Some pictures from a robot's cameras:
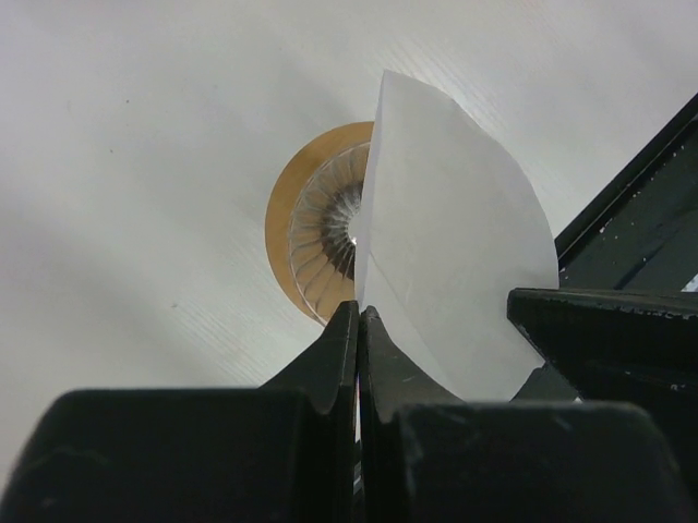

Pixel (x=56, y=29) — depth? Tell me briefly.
31.7 cm from the camera.

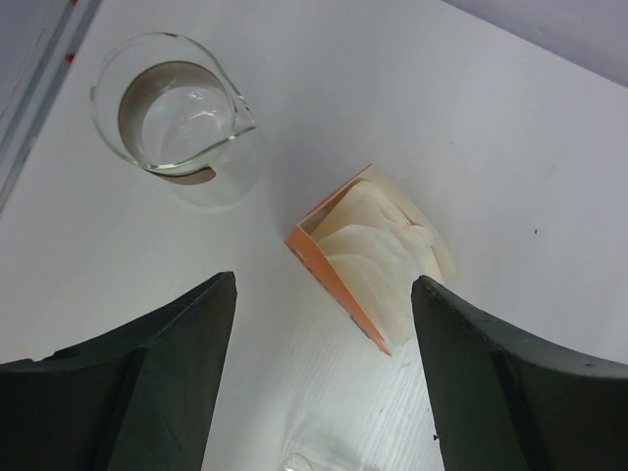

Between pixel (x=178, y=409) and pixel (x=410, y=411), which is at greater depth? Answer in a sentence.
Pixel (x=410, y=411) is deeper.

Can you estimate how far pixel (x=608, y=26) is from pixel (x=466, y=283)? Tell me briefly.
Around 23.7 cm, point to point.

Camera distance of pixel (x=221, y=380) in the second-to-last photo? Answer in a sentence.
It's roughly 38.9 cm from the lens.

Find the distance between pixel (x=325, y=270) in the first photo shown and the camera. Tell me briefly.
23.8 cm, roughly.

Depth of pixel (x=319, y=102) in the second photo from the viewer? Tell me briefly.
33.7 cm, roughly.

